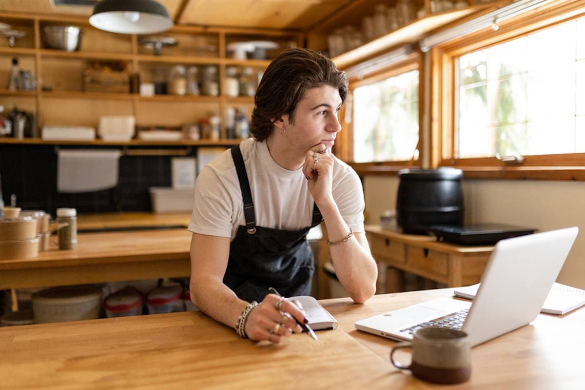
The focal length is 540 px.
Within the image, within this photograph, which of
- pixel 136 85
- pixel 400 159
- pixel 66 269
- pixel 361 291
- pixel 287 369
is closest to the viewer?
pixel 287 369

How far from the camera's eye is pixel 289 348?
1.12 meters

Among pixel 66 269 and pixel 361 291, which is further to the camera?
pixel 66 269

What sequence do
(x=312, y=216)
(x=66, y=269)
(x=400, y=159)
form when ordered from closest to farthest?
1. (x=312, y=216)
2. (x=66, y=269)
3. (x=400, y=159)

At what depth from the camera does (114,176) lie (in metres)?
4.62

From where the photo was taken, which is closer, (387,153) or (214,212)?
(214,212)

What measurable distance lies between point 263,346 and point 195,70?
4.09 m

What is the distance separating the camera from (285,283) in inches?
74.4

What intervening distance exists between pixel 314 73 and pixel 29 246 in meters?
1.48

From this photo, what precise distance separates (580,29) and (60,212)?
2526 millimetres

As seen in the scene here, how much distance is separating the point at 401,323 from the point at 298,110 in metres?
0.71

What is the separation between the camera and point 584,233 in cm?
224

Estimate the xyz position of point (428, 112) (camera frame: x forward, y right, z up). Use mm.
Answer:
(3404, 857, 523)

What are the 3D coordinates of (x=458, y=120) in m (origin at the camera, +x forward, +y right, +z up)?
(3.31, 1.02, 0.46)

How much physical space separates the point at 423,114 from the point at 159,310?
199cm

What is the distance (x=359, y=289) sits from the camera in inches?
59.2

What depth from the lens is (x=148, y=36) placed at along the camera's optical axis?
470 centimetres

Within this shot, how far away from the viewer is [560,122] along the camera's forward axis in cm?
253

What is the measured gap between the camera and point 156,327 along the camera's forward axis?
1287 mm

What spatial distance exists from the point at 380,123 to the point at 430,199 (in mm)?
1601

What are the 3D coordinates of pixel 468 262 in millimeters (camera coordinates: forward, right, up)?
(2383, 776, -299)

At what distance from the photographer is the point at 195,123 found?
498 cm

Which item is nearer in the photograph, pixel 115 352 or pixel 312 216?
pixel 115 352
